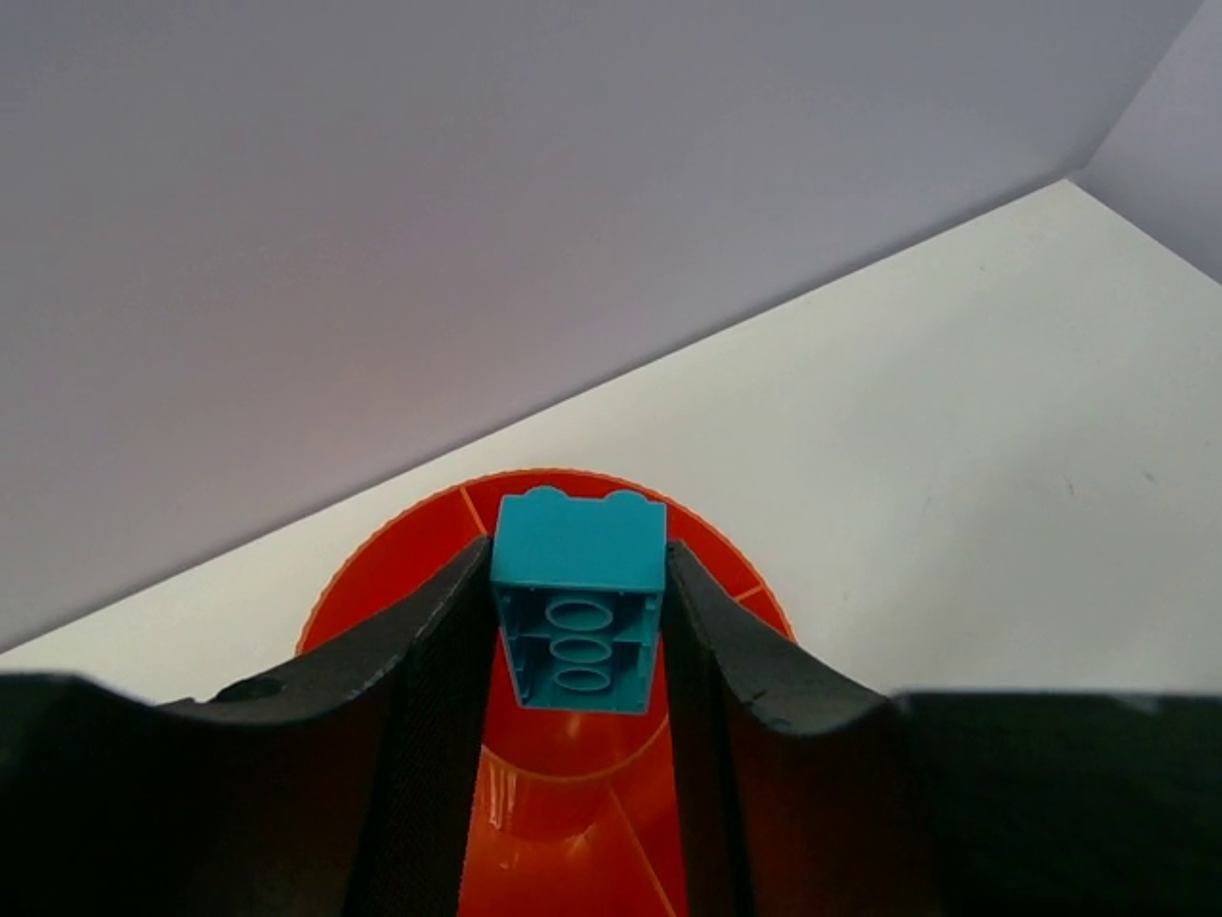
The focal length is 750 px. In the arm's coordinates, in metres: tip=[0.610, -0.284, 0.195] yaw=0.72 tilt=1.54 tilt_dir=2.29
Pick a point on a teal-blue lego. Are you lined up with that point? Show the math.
Teal-blue lego: pixel (579, 564)
Going straight down, the gripper lands at: (578, 551)
Offset right in the image: about -0.001 m
Offset up in the image: about -0.011 m
Image right, in the arm's axes = (cos(yaw), sin(yaw)) = (cos(0.72), sin(0.72)) = (0.752, 0.659)
Image up, in the arm's axes = (-sin(yaw), cos(yaw)) = (-0.659, 0.752)
Move = offset right * image right + offset up * image up = -0.001 * (0.752, 0.659) + (-0.011) * (-0.659, 0.752) = (0.006, -0.009) m
Target = tip + move = (0.610, -0.284) + (0.006, -0.009) = (0.616, -0.293) m
Distance to move = sqrt(0.006^2 + (-0.009)^2) = 0.011 m
Lined up (within 0.02 m)? 0.011 < 0.02, so yes
